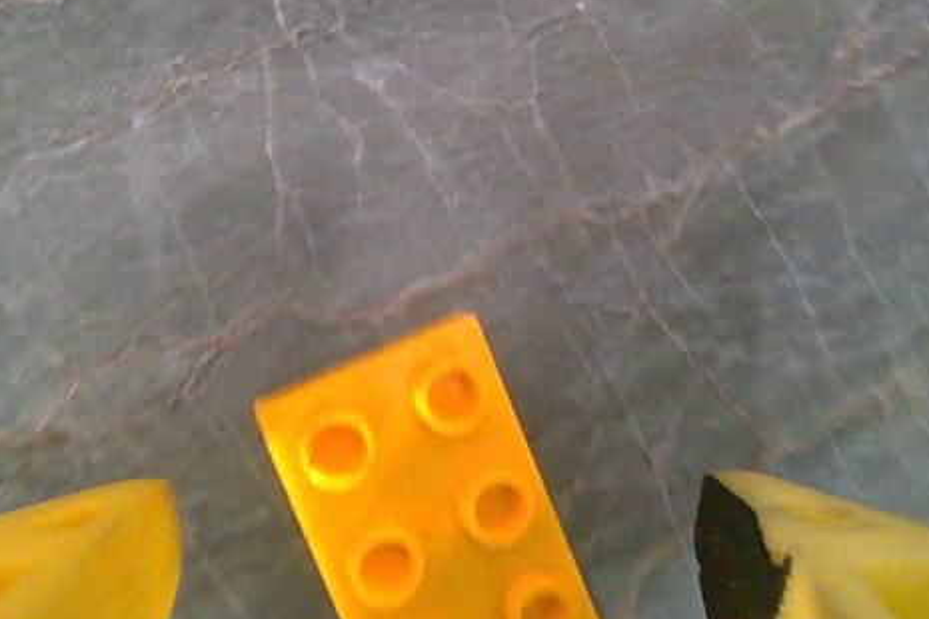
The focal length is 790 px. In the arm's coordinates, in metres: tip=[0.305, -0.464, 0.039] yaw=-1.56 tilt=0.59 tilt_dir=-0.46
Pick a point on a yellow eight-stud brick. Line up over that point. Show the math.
Yellow eight-stud brick: at (412, 506)
Going straight down, the gripper lands at: (414, 499)
Gap right in the image ≈ 0.000 m
Gap up in the image ≈ -0.001 m
Image right, in the arm's axes = (cos(yaw), sin(yaw)) = (cos(-1.56), sin(-1.56)) = (0.011, -1.000)
Image up, in the arm's axes = (-sin(yaw), cos(yaw)) = (1.000, 0.011)
Move = gap right · image right + gap up · image up = 0.000 · (0.011, -1.000) + (-0.001) · (1.000, 0.011) = (-0.001, 0.000) m
New position = tip + move = (0.305, -0.464) + (-0.001, 0.000) = (0.304, -0.464) m
Length of the move = √((-0.001)² + 0.000²) = 0.001 m
Lined up before moving (within 0.02 m)? 0.001 < 0.02, so yes
